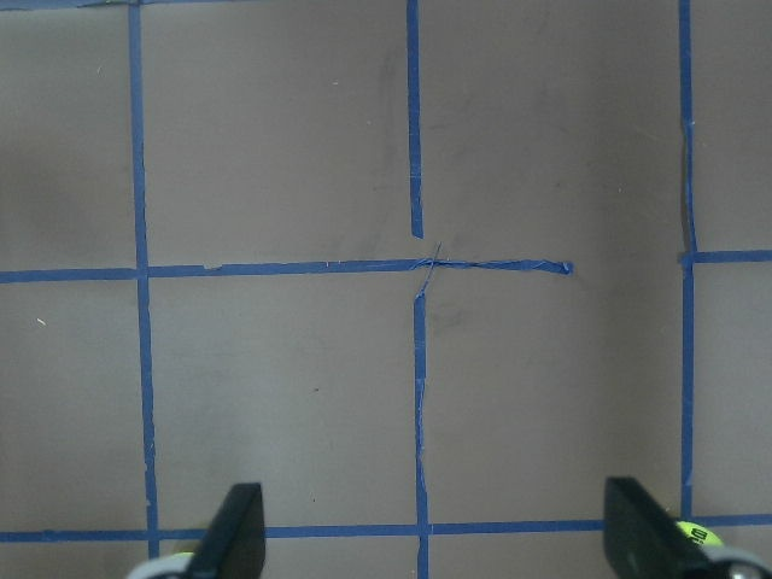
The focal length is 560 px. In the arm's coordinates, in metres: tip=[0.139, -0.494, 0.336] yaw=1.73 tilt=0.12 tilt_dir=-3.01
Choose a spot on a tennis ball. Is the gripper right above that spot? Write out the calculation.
Tennis ball: at (708, 539)
Going straight down, the gripper lands at: (405, 364)
Gap right in the image ≈ 0.259 m
Gap up in the image ≈ -0.156 m
Image right, in the arm's axes = (cos(yaw), sin(yaw)) = (cos(1.73), sin(1.73)) = (-0.159, 0.987)
Image up, in the arm's axes = (-sin(yaw), cos(yaw)) = (-0.987, -0.159)
Move = gap right * image right + gap up * image up = 0.259 * (-0.159, 0.987) + (-0.156) * (-0.987, -0.159) = (0.113, 0.280) m
New position = tip + move = (0.139, -0.494) + (0.113, 0.280) = (0.252, -0.214) m
Distance to move = sqrt(0.113^2 + 0.280^2) = 0.302 m
Lined up (within 0.02 m)? 0.302 >= 0.02, so no
